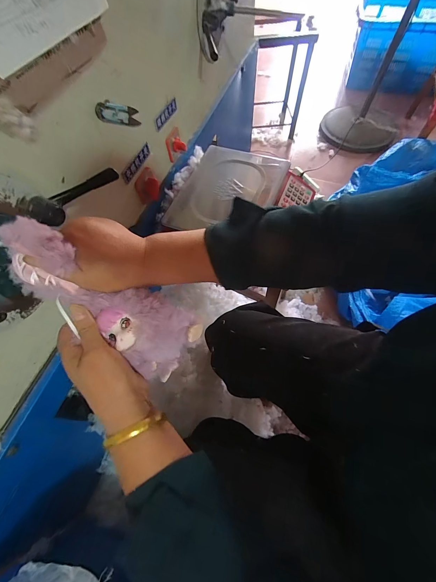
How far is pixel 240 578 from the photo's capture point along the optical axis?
198 millimetres

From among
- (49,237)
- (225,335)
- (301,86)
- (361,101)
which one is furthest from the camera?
(361,101)

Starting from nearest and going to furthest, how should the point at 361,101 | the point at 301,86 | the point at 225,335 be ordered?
the point at 225,335 < the point at 301,86 < the point at 361,101

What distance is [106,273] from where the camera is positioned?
0.262 metres

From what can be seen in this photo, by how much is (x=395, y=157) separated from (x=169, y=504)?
1.597 metres

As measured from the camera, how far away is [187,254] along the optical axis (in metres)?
0.287

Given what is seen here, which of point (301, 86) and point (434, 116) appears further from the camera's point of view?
point (301, 86)

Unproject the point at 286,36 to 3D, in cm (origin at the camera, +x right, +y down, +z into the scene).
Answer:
(29.5, -108.6, 111.5)

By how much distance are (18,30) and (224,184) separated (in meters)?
0.450

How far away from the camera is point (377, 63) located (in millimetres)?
1613

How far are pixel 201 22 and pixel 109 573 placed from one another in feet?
3.497

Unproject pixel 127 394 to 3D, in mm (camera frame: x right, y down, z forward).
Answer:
(-87, 101, 256)

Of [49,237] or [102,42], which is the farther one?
[102,42]

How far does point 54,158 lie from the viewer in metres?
0.368

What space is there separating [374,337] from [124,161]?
56.8cm

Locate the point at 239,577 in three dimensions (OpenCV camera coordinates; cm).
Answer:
(1.6, 21.6, 19.9)

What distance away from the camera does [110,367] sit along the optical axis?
259 millimetres

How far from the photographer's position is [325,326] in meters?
0.471

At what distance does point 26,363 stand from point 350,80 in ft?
7.493

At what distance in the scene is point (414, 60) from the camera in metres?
1.512

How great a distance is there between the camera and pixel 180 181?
64.8cm

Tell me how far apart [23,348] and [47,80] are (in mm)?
365

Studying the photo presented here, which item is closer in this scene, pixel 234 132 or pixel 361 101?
pixel 234 132
